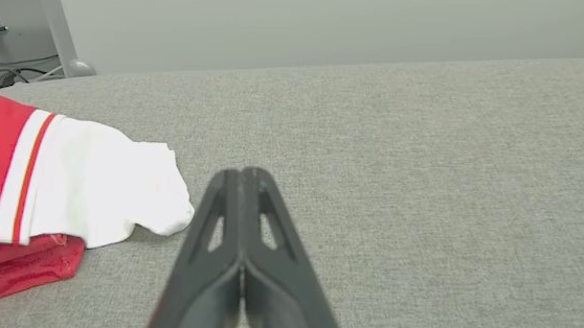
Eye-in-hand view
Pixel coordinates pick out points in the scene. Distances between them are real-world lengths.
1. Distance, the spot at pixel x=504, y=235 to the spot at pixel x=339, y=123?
approx. 128 mm
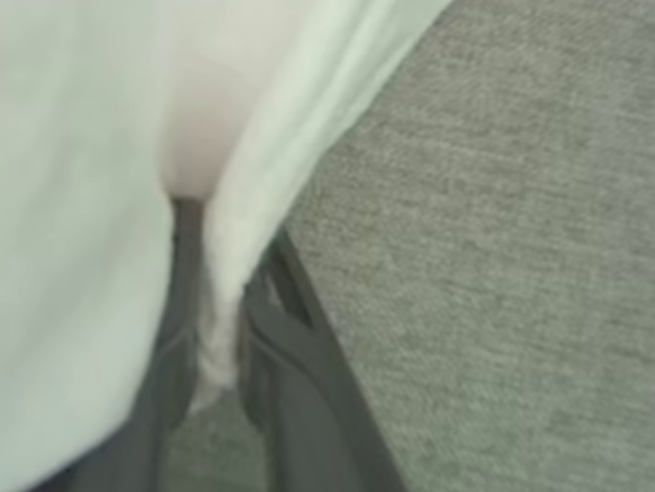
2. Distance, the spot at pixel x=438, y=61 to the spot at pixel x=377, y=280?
approx. 31 mm
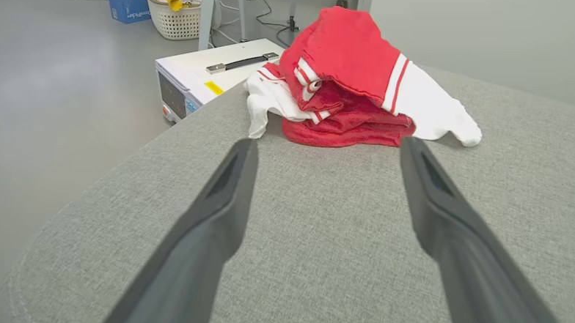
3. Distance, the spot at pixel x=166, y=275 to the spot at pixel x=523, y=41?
approx. 701 mm
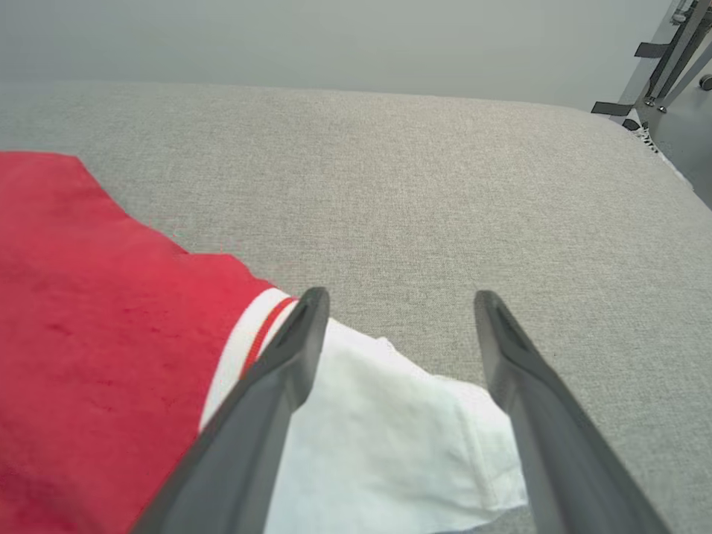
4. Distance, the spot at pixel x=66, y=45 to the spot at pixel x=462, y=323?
approx. 666 mm
